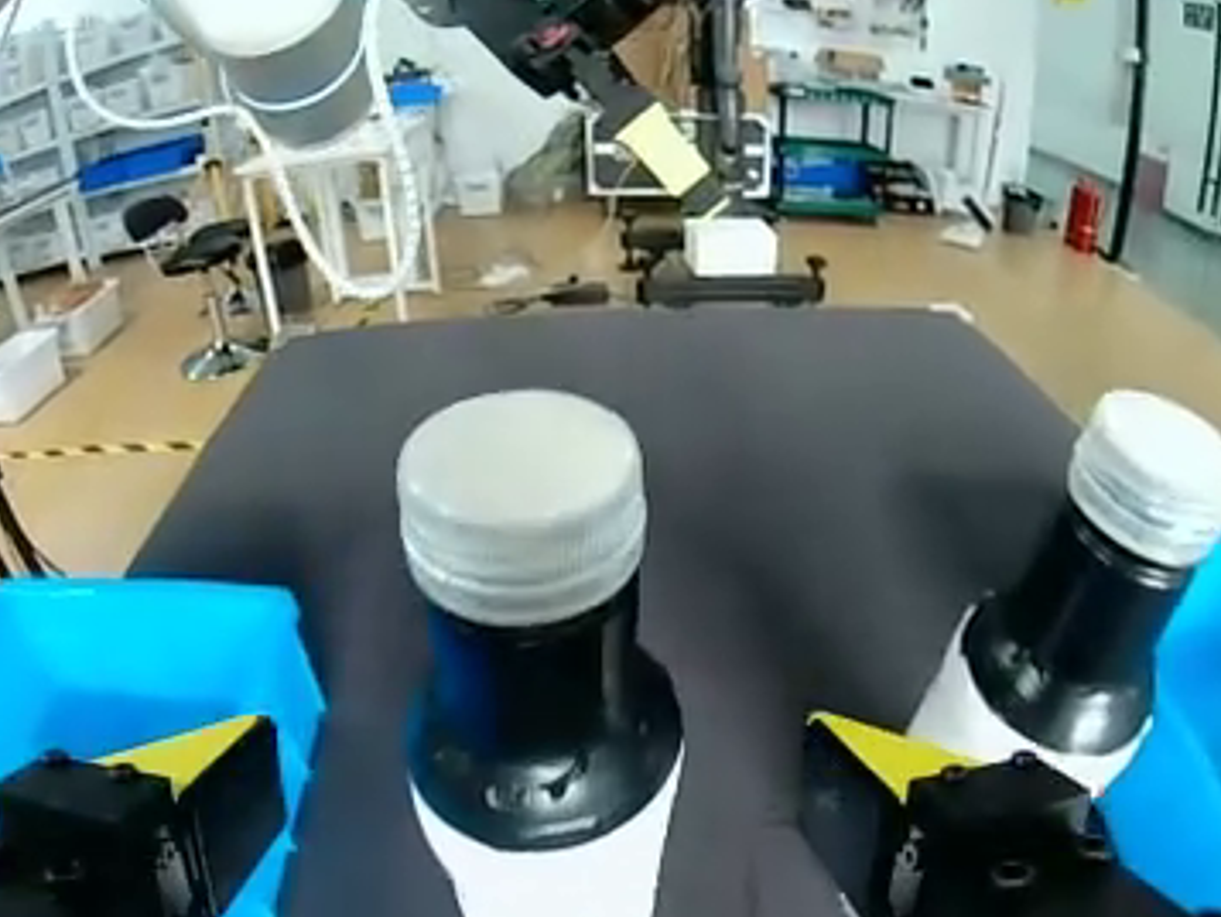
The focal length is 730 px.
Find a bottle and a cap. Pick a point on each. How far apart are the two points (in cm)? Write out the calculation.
Bottle: pixel (548, 716), depth ≈ 11.9 cm
Cap: pixel (524, 511), depth ≈ 9.9 cm
Difference in the image plane ≈ 3.6 cm
Depth difference = 11.9 − 9.9 = 2.0 cm
Total distance = √(difference in the image plane² + depth difference²) = √(3.6² + 2.0²) = 4.1 cm
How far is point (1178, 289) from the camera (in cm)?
272.4
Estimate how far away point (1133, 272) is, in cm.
306.2
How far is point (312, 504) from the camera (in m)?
0.430
